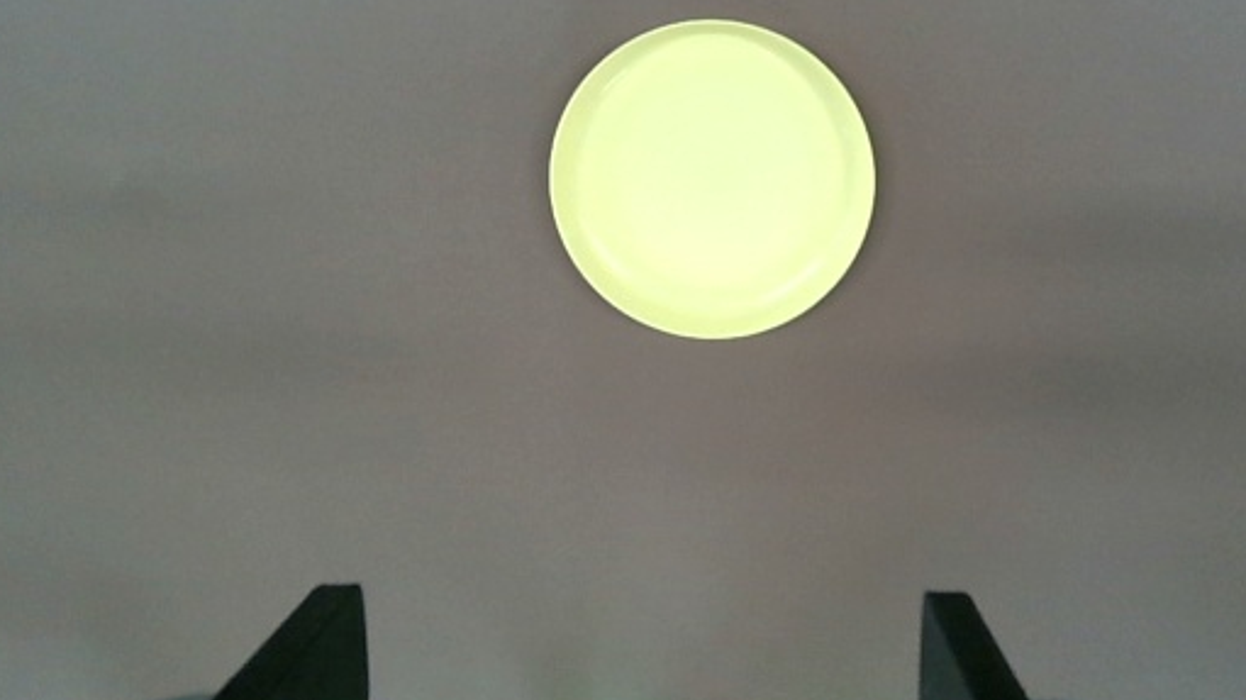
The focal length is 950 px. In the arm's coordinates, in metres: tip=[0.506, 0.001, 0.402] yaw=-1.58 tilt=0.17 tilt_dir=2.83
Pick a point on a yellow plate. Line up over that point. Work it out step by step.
Yellow plate: pixel (713, 181)
Spot straight below the gripper: (724, 183)
Offset right in the picture ≈ -0.007 m
Offset up in the picture ≈ 0.001 m
Picture right, in the arm's axes = (cos(yaw), sin(yaw)) = (cos(-1.58), sin(-1.58)) = (-0.009, -1.000)
Picture up, in the arm's axes = (-sin(yaw), cos(yaw)) = (1.000, -0.009)
Move = offset right * picture right + offset up * picture up = -0.007 * (-0.009, -1.000) + 0.001 * (1.000, -0.009) = (0.001, 0.007) m
Goal = tip + move = (0.506, 0.001) + (0.001, 0.007) = (0.507, 0.008) m
Distance to move = sqrt(0.001^2 + 0.007^2) = 0.007 m
Already lined up (within 0.02 m)? 0.007 < 0.02, so yes
